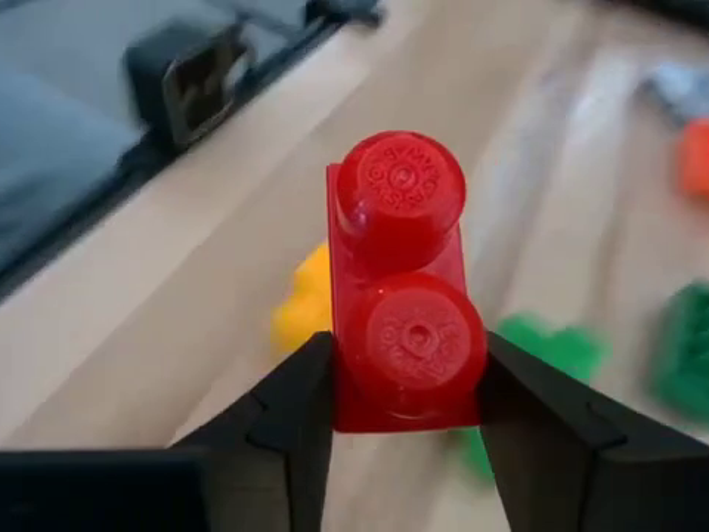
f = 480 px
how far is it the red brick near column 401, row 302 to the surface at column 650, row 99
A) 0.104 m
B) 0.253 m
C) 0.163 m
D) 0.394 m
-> D) 0.394 m
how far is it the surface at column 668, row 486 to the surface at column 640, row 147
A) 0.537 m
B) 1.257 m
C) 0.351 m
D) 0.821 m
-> C) 0.351 m
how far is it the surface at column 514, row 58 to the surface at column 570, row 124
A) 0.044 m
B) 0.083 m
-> B) 0.083 m
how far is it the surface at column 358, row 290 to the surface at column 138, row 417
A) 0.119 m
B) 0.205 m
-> A) 0.119 m
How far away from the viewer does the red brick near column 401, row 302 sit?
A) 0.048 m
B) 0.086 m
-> B) 0.086 m
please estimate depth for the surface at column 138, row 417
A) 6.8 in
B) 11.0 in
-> A) 6.8 in
